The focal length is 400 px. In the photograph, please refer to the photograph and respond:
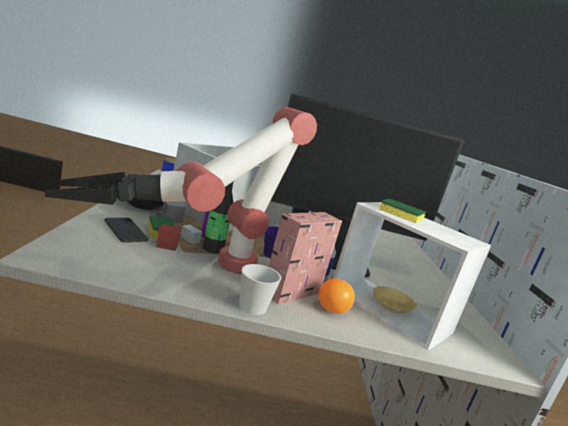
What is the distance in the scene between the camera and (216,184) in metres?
0.77

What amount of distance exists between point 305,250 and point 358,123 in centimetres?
46.0

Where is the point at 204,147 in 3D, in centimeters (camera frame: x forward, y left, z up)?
(140.6, 28.3, 23.3)

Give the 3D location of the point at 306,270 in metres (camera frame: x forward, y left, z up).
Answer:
(0.941, -0.053, -0.135)

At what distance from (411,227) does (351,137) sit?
14.87 inches

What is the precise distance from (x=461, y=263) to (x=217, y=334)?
4.801ft

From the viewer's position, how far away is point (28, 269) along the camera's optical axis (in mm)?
795

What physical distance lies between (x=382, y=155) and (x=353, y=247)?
1.014ft

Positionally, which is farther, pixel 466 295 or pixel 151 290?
pixel 466 295

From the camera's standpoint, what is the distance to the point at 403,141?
3.834ft

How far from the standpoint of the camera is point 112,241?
1003 mm

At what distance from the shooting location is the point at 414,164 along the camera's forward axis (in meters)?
1.19

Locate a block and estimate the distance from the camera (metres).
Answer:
(168, 237), 1.031 metres

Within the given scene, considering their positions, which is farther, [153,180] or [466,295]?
[466,295]

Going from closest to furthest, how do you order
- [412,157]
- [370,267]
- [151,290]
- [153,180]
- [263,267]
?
[153,180]
[151,290]
[263,267]
[412,157]
[370,267]

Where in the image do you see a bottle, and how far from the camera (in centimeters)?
(219, 224), 106.7 centimeters

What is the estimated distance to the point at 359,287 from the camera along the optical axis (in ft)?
3.62

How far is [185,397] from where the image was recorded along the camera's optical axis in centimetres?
156.4

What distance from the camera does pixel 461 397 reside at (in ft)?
3.79

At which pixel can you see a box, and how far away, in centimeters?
[302,253], 90.6 centimeters
